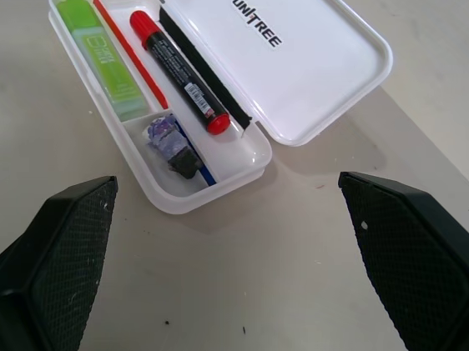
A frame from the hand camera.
the small grey block at (172, 142) real width (m) ... 0.02
distance from the red marker at (181, 72) to the highlighter at (101, 46) (m) ... 0.06
the small grey block at (172, 142) len (m) ... 0.04
the red marker at (181, 72) distance from viewpoint (m) ... 0.24
